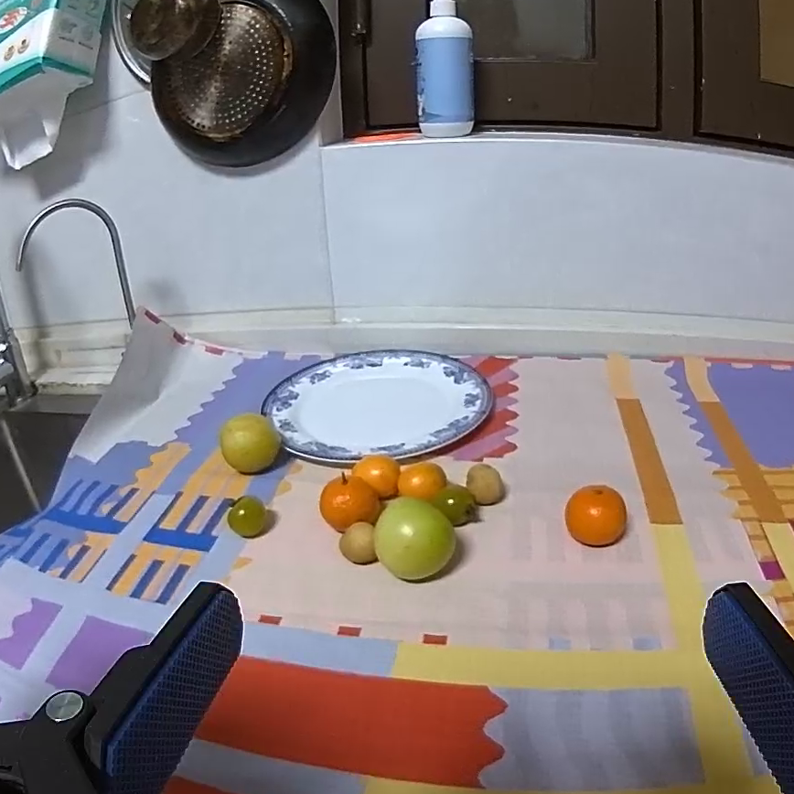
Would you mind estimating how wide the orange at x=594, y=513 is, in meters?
0.040 meters wide.
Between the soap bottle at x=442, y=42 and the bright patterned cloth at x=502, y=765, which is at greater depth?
My answer is the soap bottle.
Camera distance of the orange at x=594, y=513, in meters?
That's 0.351 meters.
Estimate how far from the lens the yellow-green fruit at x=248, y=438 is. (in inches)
About 16.6 inches.
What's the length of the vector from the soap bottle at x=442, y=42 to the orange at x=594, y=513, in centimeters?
Looks like 46.6 centimeters.
